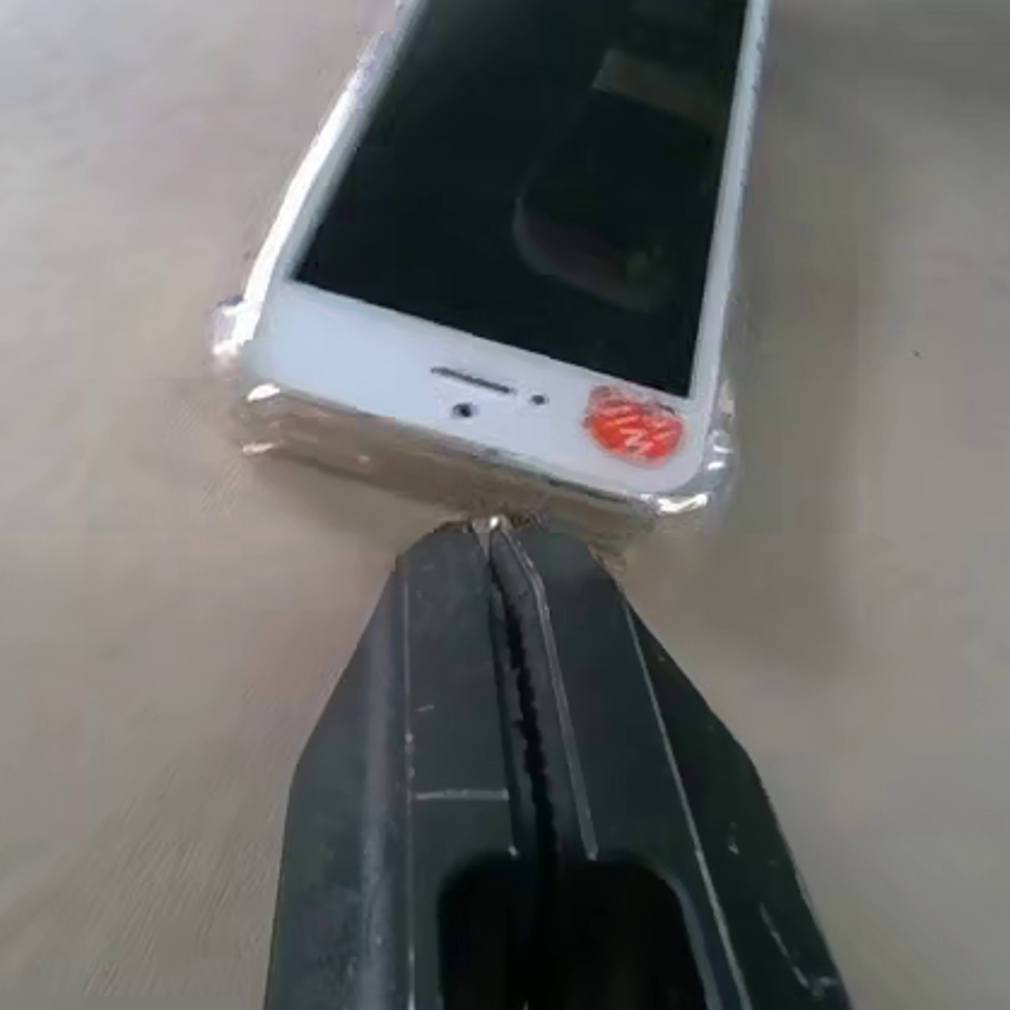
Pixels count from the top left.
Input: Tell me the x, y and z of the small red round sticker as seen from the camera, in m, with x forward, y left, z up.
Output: 0.111, -0.028, 0.008
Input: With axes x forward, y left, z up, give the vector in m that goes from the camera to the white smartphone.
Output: 0.122, -0.013, 0.030
